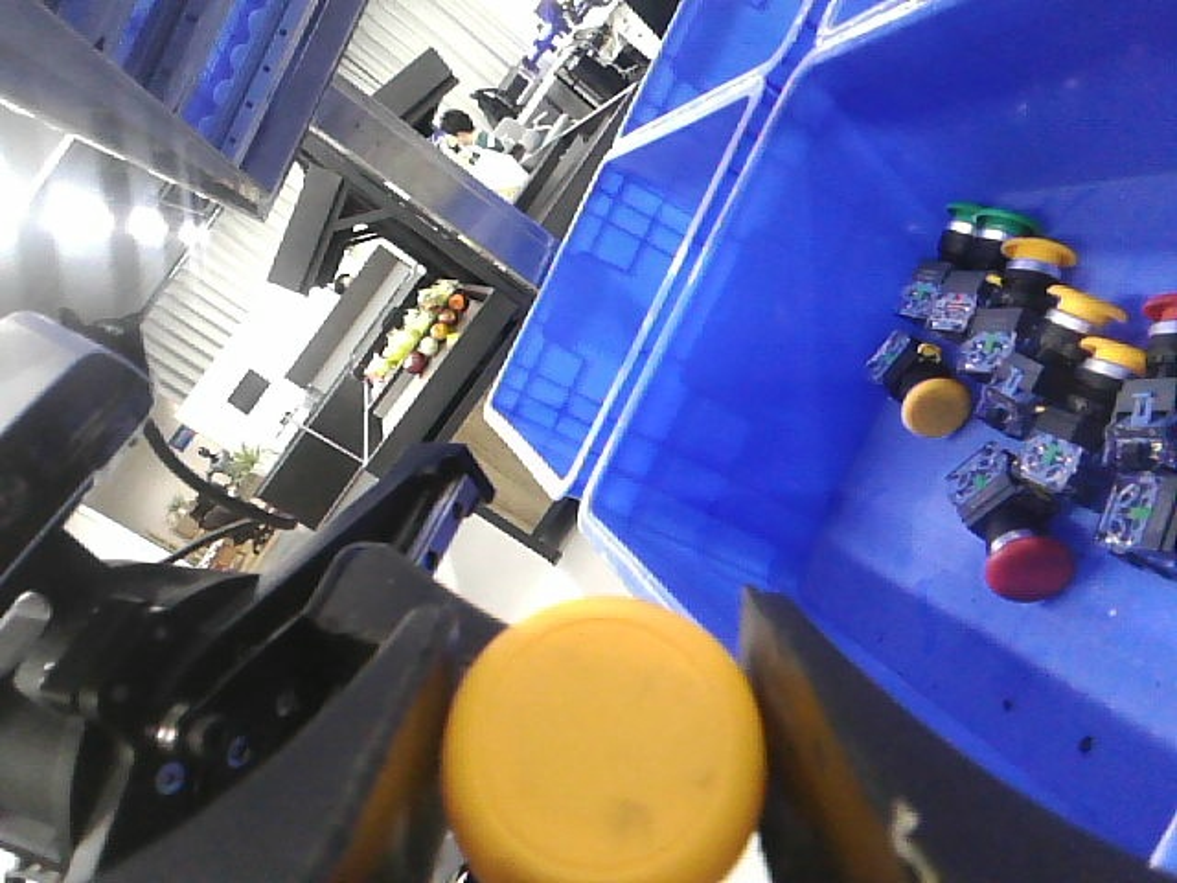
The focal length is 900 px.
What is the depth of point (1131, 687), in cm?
37.3
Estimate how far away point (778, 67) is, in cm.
60.8
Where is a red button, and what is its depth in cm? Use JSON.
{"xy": [1032, 569], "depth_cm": 41.8}
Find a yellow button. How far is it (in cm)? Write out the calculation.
Pixel: (602, 753)
Edges: (445, 740), (762, 740)
Span in pixels = 762 - 445 = 317 px
Real span ≈ 3.4 cm
Distance = focal length · real span / span in pixels = 900 · 3.4 / 317 = 9.7 cm
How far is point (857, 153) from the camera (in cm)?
56.8
